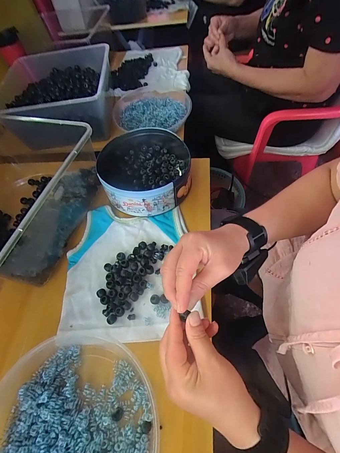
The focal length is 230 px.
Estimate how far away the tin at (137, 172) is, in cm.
50.5
